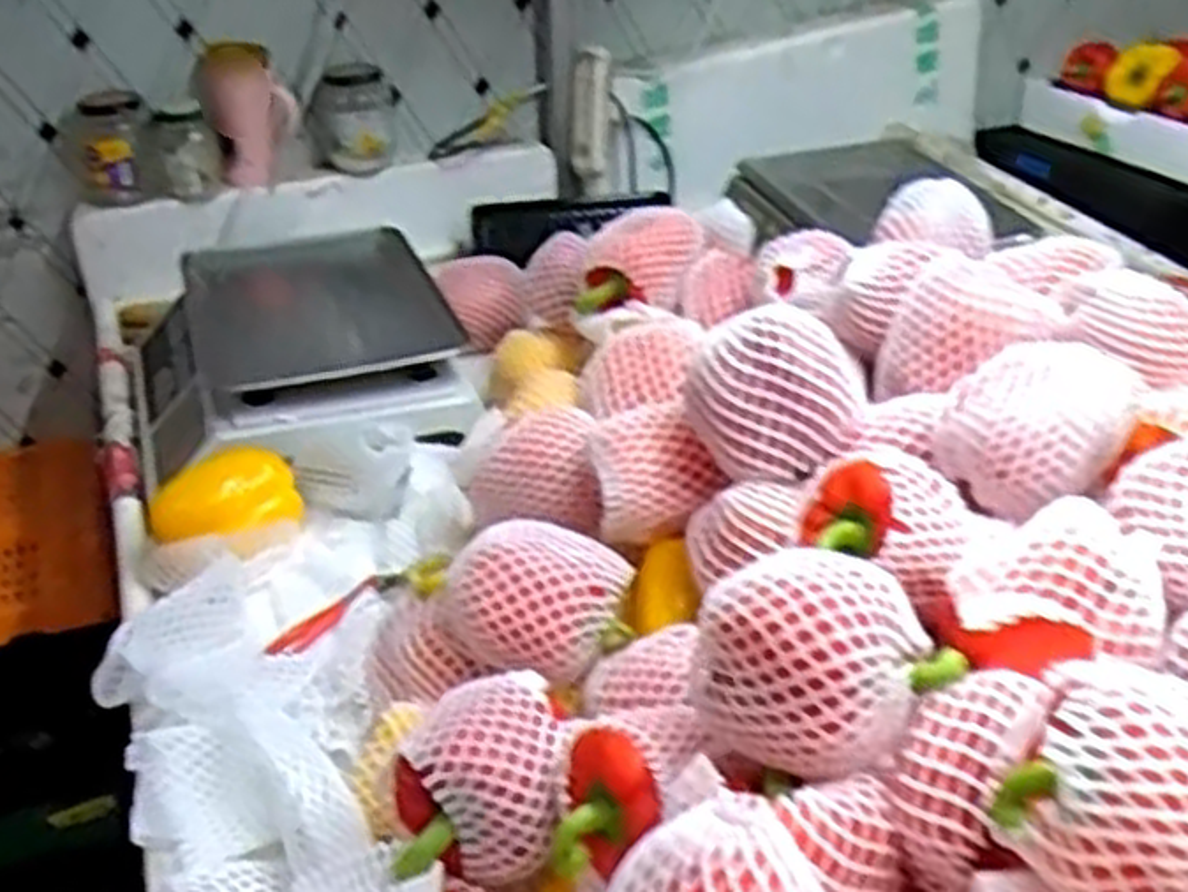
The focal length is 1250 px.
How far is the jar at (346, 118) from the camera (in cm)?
147.0
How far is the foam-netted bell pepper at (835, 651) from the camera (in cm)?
58.1
